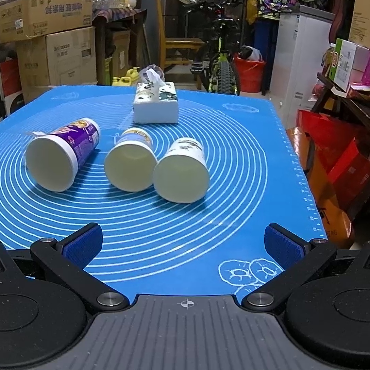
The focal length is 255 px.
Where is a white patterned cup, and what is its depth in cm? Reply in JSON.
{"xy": [183, 171], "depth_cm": 29.8}
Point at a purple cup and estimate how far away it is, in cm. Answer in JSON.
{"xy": [61, 156], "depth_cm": 29.3}
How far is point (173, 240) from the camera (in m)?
0.270
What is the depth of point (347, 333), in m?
0.038
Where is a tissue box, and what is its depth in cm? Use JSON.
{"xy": [156, 105], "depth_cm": 48.7}
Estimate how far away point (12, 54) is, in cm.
101.9
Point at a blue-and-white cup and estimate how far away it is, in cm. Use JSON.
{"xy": [131, 163], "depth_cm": 31.3}
